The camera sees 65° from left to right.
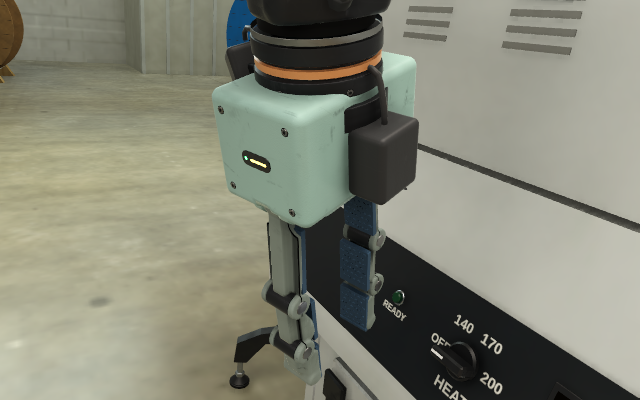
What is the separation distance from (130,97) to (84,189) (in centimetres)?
364.5

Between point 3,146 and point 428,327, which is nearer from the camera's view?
point 428,327

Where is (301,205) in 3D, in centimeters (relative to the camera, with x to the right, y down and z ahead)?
(-0.9, 0.3, 23.3)

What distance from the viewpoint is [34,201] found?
2900 millimetres

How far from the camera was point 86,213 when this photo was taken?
280.2 centimetres

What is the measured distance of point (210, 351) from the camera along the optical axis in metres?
1.757

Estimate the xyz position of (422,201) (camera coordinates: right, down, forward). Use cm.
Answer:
(10.9, 0.2, 53.9)

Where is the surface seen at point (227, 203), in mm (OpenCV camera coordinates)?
(-575, 22, 3146)

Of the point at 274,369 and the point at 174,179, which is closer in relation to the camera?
the point at 274,369

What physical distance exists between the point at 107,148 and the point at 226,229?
1886mm

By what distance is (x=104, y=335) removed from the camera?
1789 mm

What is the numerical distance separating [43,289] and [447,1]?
203.8cm

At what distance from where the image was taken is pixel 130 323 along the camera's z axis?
1870 mm

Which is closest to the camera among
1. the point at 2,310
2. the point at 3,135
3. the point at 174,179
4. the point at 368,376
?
the point at 368,376

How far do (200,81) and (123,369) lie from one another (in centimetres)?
748.8

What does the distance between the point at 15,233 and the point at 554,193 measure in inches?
105.14

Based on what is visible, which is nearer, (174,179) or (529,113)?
(529,113)

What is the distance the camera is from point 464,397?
44.6 cm

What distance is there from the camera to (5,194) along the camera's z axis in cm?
296.1

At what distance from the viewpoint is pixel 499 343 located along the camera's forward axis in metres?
0.432

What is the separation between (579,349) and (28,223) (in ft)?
9.206

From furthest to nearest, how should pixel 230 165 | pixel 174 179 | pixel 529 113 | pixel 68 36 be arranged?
pixel 68 36, pixel 174 179, pixel 529 113, pixel 230 165

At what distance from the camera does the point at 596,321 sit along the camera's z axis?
1.231ft
